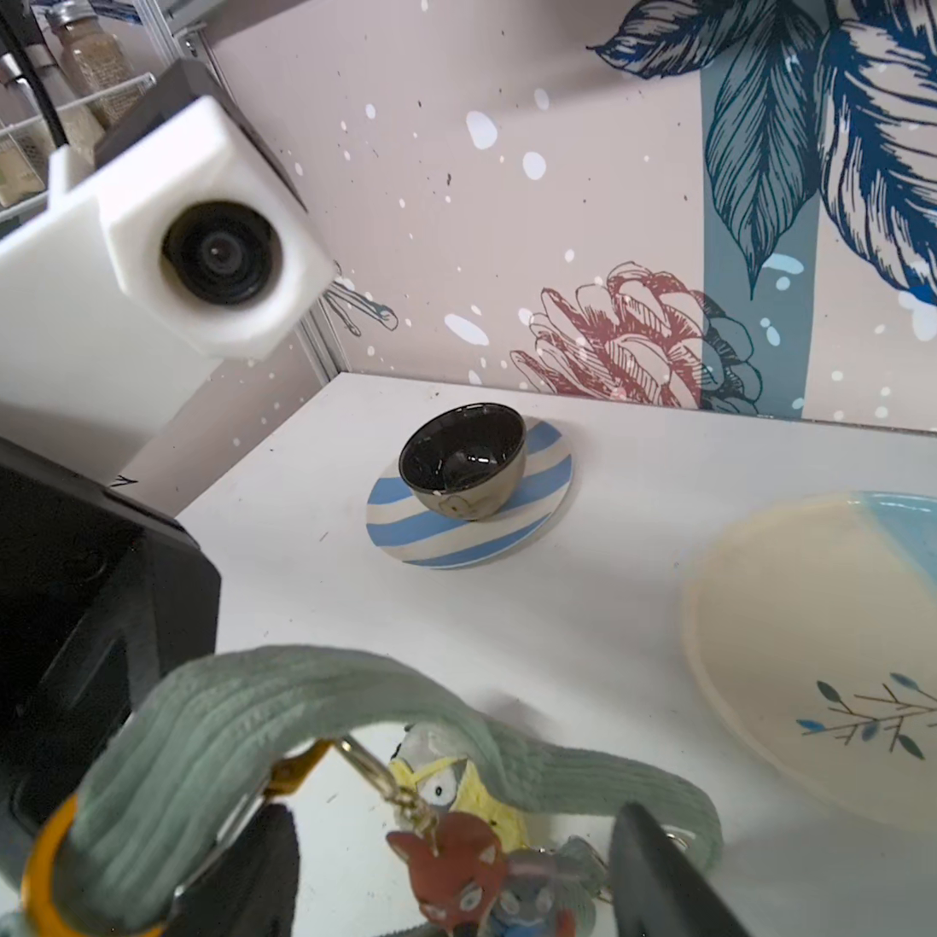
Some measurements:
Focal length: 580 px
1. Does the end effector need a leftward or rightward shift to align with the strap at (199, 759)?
Aligning the TCP with the strap at (199, 759) requires a shift to the left.
